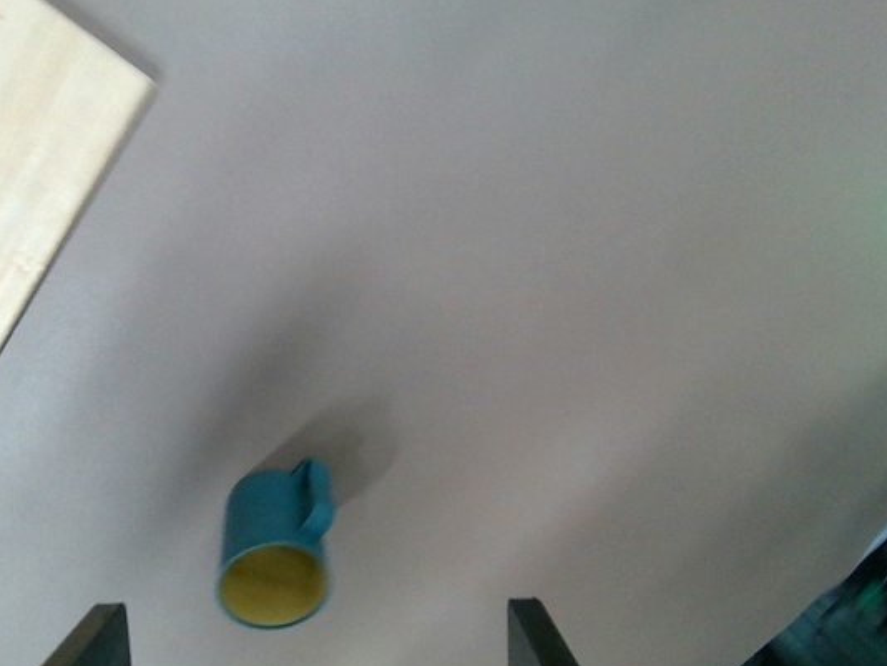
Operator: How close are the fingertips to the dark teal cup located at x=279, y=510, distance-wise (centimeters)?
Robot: ~30.2 centimeters
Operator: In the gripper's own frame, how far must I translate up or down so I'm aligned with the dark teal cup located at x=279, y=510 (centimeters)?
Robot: 7.2 centimeters down
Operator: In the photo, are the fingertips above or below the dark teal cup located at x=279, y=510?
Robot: below
